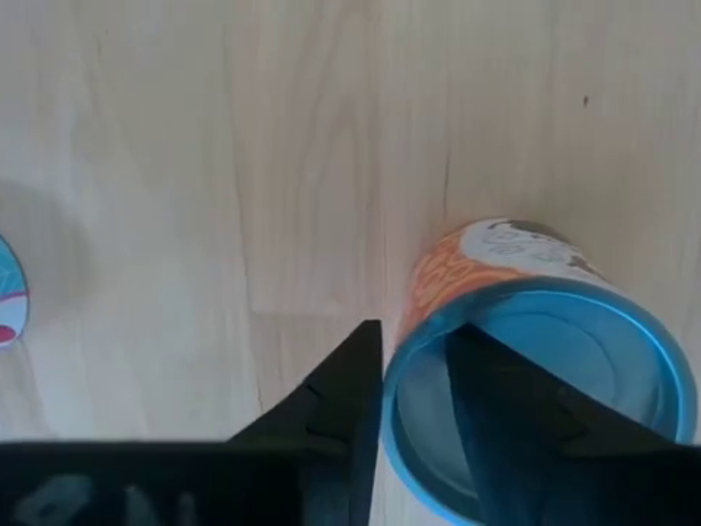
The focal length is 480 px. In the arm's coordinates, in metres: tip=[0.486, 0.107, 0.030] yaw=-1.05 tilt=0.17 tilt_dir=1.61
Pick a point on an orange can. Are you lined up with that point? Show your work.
Orange can: at (519, 316)
Going straight down, the gripper lands at: (416, 343)
Gap right in the image ≈ 0.023 m
Gap up in the image ≈ 0.008 m
Image right, in the arm's axes = (cos(yaw), sin(yaw)) = (cos(-1.05), sin(-1.05)) = (0.498, -0.867)
Image up, in the arm's axes = (-sin(yaw), cos(yaw)) = (0.867, 0.498)
Move = gap right * image right + gap up * image up = 0.023 * (0.498, -0.867) + 0.008 * (0.867, 0.498) = (0.018, -0.016) m
Target = tip + move = (0.486, 0.107) + (0.018, -0.016) = (0.504, 0.091) m
Length of the move = sqrt(0.018^2 + (-0.016)^2) = 0.024 m
Lined up (within 0.02 m)? 0.024 >= 0.02, so no
